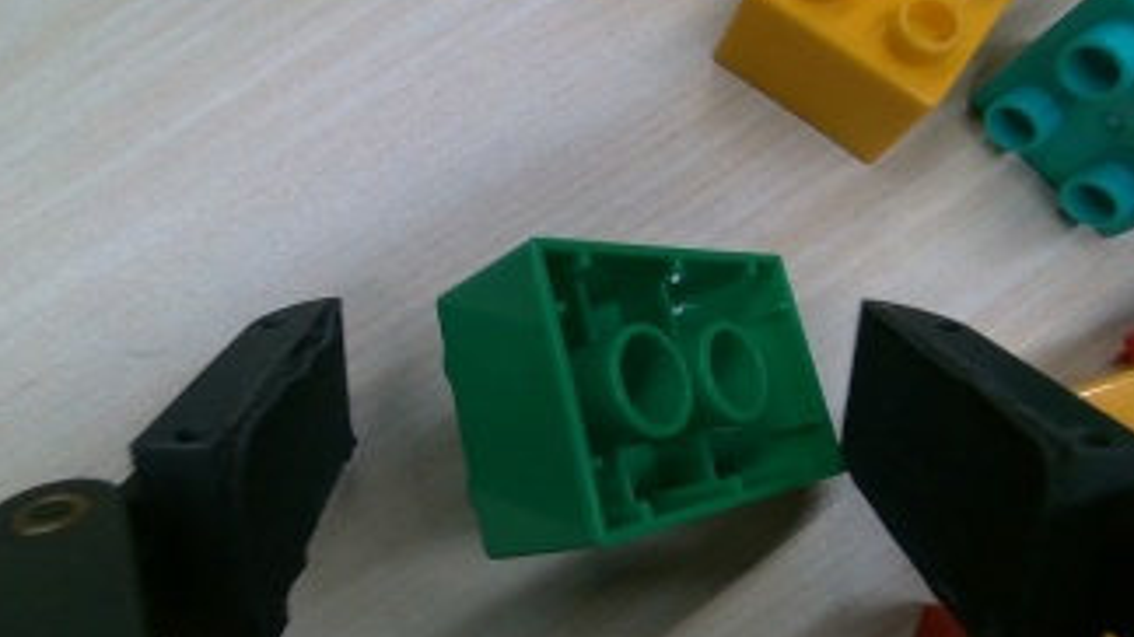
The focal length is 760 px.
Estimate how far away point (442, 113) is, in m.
0.122
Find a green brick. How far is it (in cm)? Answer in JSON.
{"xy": [663, 362], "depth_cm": 7.6}
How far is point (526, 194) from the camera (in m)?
0.119
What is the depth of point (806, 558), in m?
0.107
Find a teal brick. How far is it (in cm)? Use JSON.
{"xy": [1128, 106], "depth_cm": 10.4}
